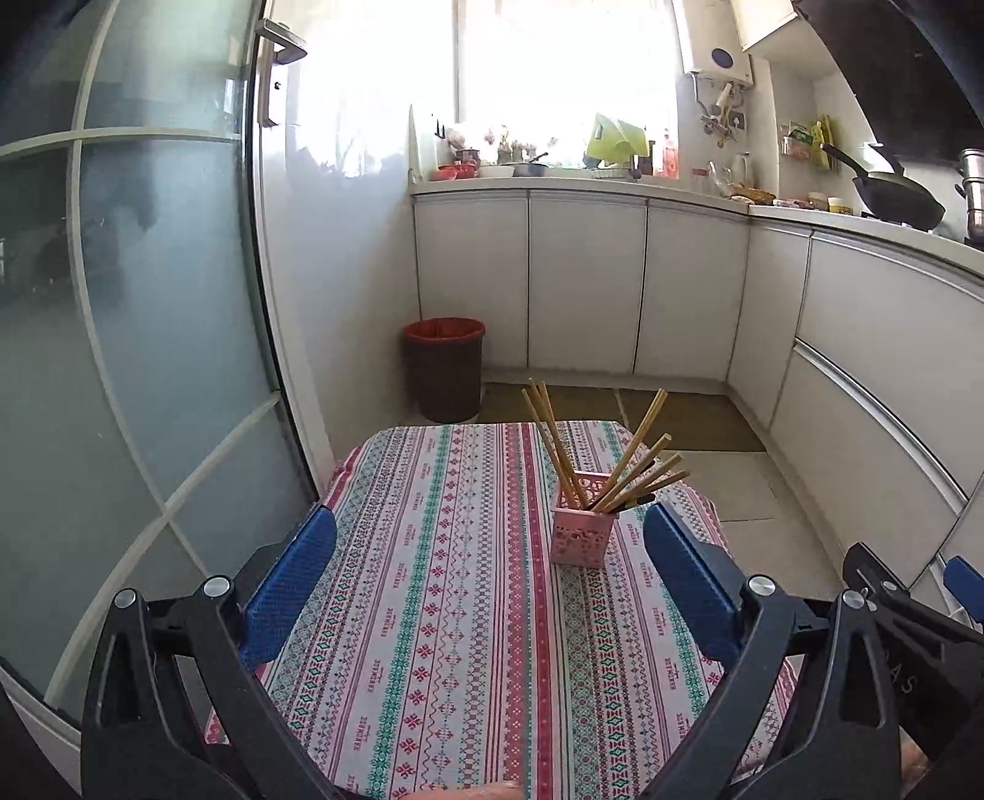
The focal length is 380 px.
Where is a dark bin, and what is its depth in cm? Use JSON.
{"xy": [442, 351], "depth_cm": 112.6}
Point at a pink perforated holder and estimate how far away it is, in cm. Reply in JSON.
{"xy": [582, 534], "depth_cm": 41.3}
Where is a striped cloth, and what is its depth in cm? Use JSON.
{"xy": [442, 656], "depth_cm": 33.6}
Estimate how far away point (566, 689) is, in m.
0.296
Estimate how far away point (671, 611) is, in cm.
36.4
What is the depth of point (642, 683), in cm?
28.9
